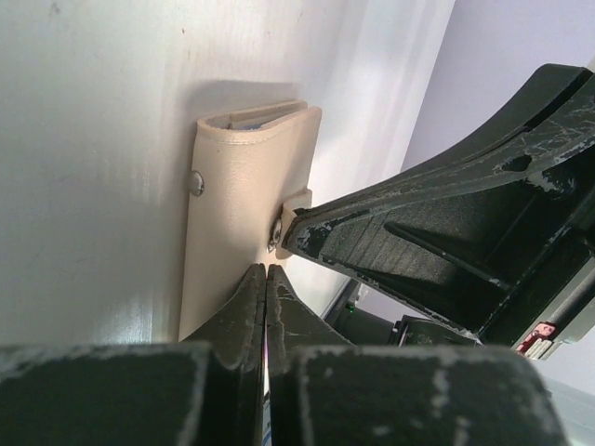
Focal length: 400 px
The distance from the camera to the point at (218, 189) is 11.2 cm.
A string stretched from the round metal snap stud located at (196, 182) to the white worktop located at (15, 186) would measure 5.0 cm.
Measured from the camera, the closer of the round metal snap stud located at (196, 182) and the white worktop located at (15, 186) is the white worktop.
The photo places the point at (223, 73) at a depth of 11.0 cm.
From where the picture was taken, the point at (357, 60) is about 23.0 cm away.
